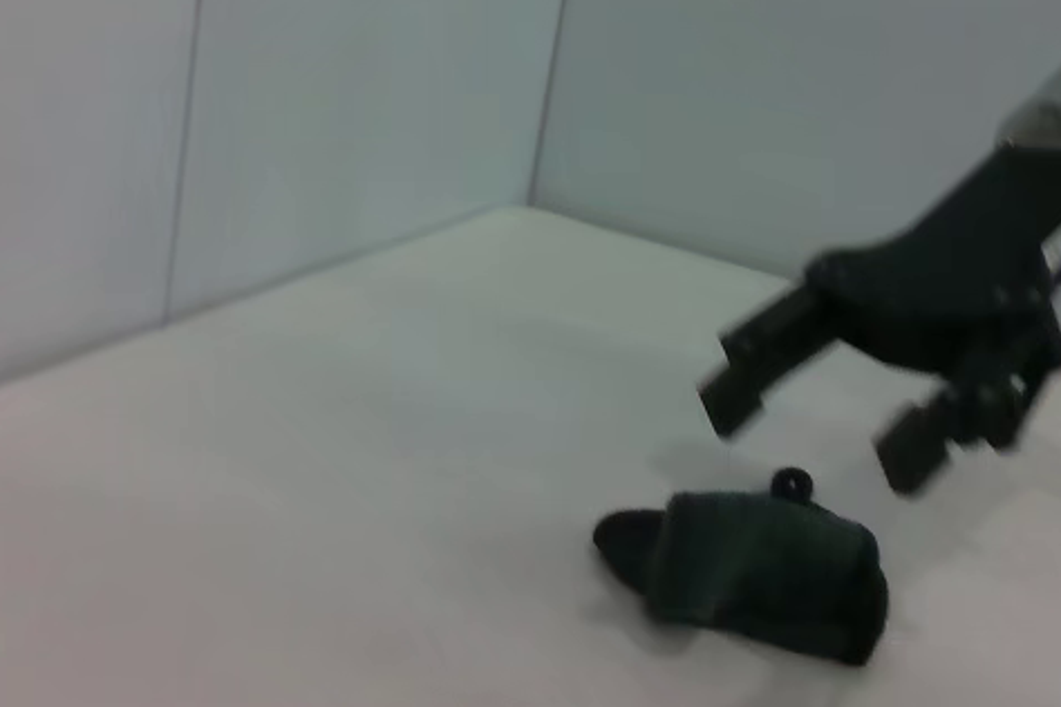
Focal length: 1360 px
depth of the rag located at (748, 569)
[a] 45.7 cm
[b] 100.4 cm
[a] 45.7 cm
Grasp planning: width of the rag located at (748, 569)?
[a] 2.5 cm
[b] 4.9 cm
[b] 4.9 cm
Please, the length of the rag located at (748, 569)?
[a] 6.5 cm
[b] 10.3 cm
[b] 10.3 cm
